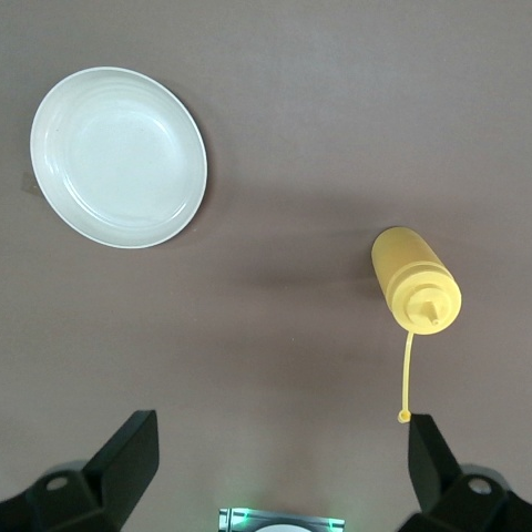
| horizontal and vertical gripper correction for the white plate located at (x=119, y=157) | 214 millimeters left, 148 millimeters up |
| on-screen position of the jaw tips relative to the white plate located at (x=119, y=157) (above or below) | below |
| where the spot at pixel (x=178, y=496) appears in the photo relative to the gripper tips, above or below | below |
